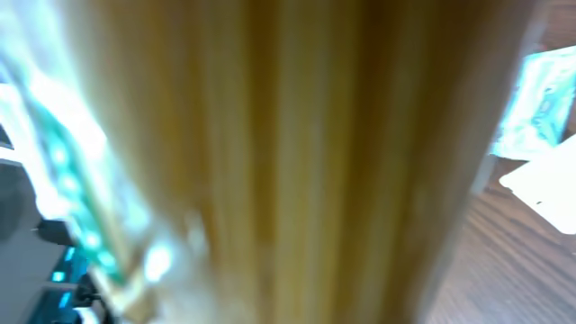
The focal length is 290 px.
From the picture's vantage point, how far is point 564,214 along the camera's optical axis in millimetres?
284

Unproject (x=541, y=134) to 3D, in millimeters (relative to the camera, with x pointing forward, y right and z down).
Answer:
(313, 277, -28)

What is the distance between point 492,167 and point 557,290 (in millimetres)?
146

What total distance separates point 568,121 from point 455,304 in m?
0.247

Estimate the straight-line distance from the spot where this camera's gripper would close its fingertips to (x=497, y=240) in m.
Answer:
0.356

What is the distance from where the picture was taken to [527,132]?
31.9 cm

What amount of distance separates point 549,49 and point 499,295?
297 millimetres

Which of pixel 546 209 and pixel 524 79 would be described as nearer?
pixel 546 209

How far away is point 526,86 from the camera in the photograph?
33.0 cm

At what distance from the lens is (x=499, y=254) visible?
1.100 feet

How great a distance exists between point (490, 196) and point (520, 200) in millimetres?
33

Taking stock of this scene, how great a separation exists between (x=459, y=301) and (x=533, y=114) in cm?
23.6

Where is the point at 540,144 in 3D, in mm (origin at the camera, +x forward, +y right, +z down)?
(310, 274, -17)

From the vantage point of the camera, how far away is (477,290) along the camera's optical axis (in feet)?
1.133

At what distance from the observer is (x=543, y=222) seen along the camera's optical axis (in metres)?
0.307

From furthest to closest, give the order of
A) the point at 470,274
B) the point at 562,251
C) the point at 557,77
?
the point at 470,274, the point at 557,77, the point at 562,251

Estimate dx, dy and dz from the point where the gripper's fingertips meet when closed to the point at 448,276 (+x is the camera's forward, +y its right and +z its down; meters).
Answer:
(0.285, 0.215, 0.117)

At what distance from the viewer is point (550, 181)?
0.288m

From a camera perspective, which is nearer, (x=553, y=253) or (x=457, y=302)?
(x=553, y=253)

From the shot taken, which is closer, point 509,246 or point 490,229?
point 509,246

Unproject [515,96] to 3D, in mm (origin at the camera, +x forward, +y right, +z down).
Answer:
(339, 270, -75)

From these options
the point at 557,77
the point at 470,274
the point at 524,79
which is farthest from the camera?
the point at 470,274

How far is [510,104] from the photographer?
34.1 centimetres

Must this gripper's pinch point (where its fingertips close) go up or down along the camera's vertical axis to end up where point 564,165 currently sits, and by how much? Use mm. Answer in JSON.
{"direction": "up", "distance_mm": 31}

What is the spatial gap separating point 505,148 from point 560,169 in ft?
0.230

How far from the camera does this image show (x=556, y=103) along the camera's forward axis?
1.040 ft
